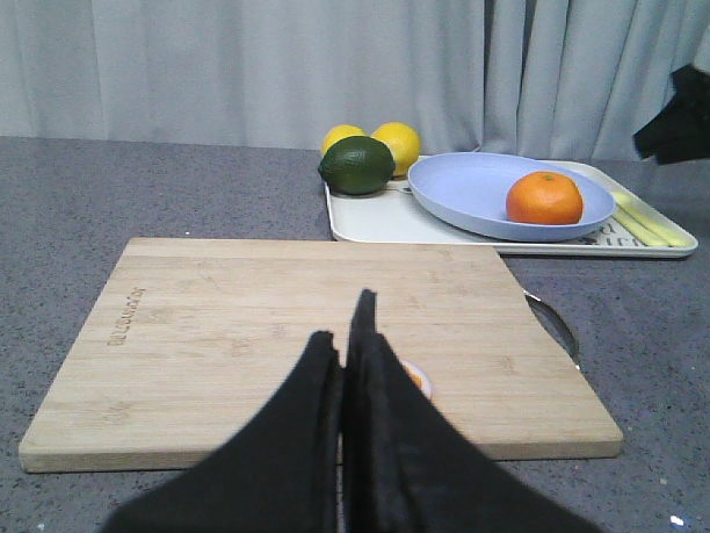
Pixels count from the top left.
**From the camera, how far is the surface at (93, 322) in centimetres? Digits only.**
39.1

**Estimate how far the surface at (486, 339) lies from the surface at (57, 446) in the physical scene. I need it in centimetres. Digits only.**
27.2

**I need the actual distance from the surface at (70, 45) to the surface at (579, 99), not the on-screen one. I need it in centimetres. Digits only.**
69.3

**depth from camera for the surface at (57, 446)
I need it in centimetres. Digits only.**
29.8

**Compute the depth of the surface at (70, 45) in camera coordinates. I need it in centimetres. Digits only.**
71.4

**If I drew a straight line from the surface at (93, 322) to the surface at (334, 251), how long would it be in centimetres? Digits only.**
20.4

